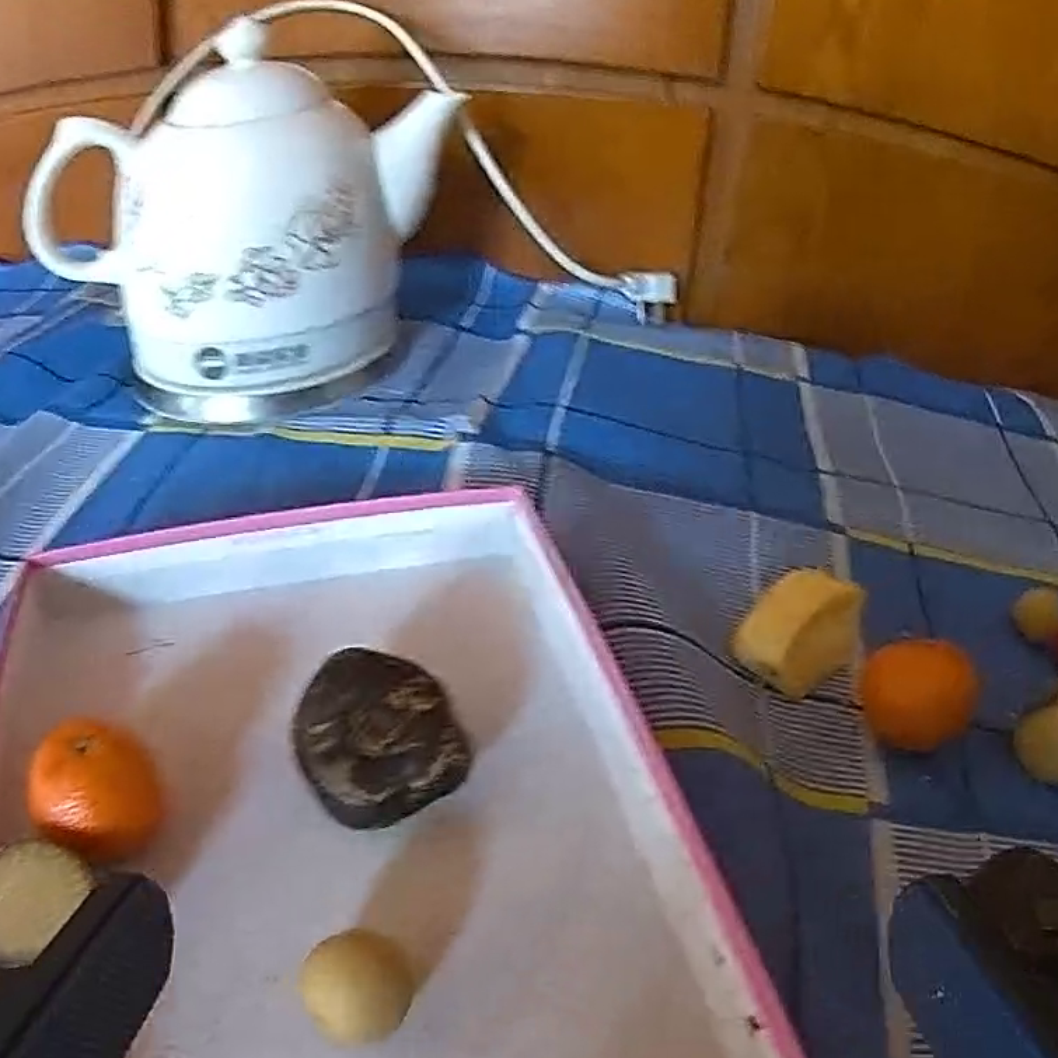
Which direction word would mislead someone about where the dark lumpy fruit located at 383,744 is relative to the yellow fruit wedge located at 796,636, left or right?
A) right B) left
A
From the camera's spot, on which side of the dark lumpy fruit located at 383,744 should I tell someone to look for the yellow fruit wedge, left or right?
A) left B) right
B
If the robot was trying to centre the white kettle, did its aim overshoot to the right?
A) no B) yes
B
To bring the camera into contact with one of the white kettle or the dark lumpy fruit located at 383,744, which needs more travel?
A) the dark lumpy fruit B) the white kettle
B
